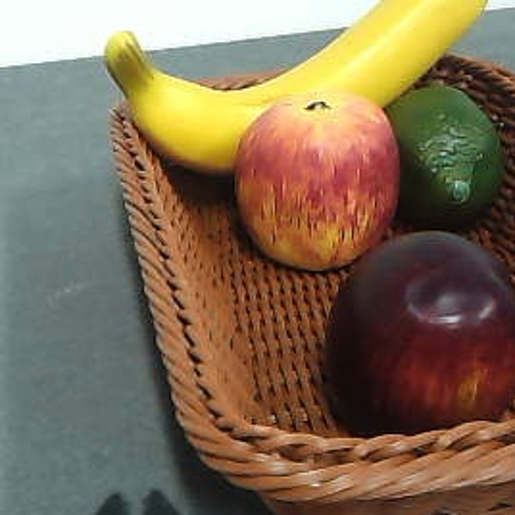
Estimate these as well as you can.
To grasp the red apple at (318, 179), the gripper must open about 6.6 cm.
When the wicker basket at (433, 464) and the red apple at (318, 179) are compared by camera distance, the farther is the red apple.
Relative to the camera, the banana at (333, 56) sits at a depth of 40.6 cm.
